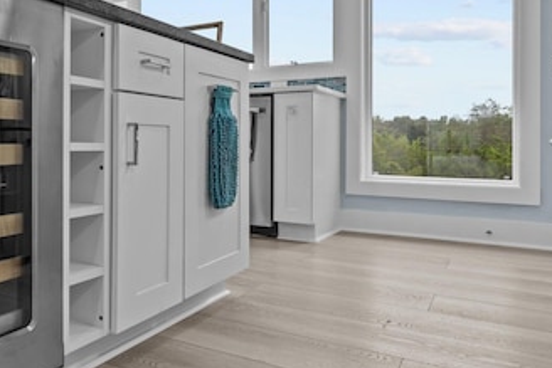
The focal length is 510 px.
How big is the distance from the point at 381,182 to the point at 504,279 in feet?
4.01

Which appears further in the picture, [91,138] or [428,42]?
[428,42]

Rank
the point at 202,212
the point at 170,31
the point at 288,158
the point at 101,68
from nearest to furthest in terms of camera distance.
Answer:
the point at 101,68
the point at 170,31
the point at 202,212
the point at 288,158

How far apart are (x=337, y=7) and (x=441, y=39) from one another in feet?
2.38

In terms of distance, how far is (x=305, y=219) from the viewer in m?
3.25

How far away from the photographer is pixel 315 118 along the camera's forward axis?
3.22m

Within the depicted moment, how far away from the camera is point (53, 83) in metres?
1.02

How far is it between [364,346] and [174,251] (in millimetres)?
621

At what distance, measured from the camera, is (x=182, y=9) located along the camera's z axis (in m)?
4.60

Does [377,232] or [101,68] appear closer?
[101,68]

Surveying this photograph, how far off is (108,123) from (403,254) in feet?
6.95

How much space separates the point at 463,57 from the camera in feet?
11.7

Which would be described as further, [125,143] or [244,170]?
[244,170]

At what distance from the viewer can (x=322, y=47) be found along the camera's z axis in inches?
153

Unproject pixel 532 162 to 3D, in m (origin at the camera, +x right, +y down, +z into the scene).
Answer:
(1.44, -0.15, 3.32)

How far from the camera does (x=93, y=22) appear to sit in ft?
3.81

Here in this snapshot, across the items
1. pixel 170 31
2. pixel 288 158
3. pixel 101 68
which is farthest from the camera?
pixel 288 158

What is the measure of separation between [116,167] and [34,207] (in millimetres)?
297

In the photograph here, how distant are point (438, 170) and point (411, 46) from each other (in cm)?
86

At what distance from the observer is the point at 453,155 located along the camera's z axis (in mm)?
3612

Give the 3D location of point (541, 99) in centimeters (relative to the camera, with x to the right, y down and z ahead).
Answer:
(148, -50, 328)

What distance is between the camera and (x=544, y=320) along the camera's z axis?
6.53ft

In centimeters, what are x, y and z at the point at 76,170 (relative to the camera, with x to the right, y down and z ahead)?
(-53, -3, 129)
